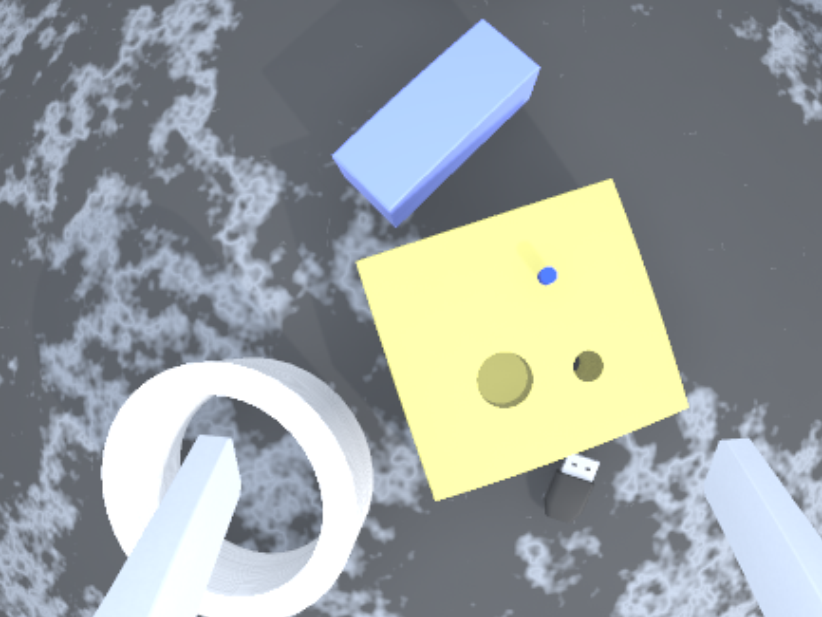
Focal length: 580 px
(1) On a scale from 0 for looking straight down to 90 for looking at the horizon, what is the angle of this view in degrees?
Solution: 4 deg
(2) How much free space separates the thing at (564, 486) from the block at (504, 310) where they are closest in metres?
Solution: 0.007 m
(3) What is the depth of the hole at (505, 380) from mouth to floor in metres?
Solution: 0.014 m
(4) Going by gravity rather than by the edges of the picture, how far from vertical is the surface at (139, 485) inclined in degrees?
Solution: 0 deg
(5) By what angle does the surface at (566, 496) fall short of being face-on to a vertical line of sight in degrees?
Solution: 1 deg
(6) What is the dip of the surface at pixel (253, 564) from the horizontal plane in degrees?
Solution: 90 deg
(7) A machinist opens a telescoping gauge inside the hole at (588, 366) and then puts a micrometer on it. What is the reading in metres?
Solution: 0.011 m
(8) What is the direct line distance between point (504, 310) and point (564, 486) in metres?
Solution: 0.081 m
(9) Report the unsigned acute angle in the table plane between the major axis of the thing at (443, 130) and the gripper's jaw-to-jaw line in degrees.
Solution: 47 deg
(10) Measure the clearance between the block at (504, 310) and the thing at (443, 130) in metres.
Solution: 0.014 m
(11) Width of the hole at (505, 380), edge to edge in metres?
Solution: 0.020 m
